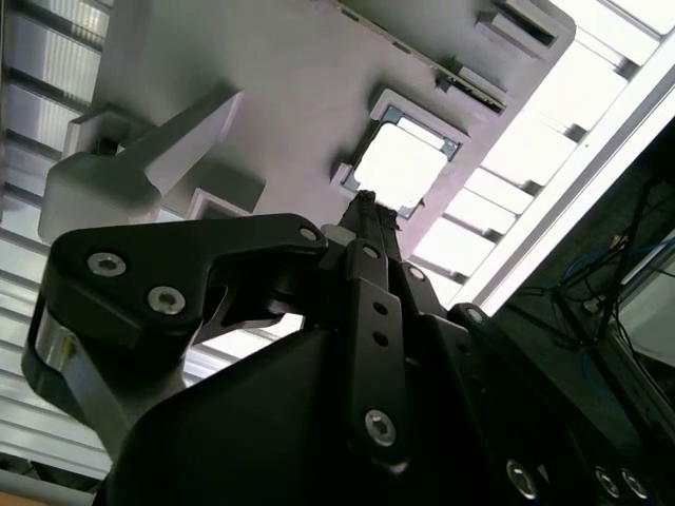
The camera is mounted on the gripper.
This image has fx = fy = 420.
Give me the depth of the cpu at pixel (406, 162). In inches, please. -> 9.3 inches
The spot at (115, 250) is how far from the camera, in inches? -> 3.0 inches
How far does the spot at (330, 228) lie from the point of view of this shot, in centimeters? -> 13.7 centimeters
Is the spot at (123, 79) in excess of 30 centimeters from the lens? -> No
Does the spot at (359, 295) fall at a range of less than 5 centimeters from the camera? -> No
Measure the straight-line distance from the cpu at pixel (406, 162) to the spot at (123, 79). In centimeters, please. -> 16.7 centimeters
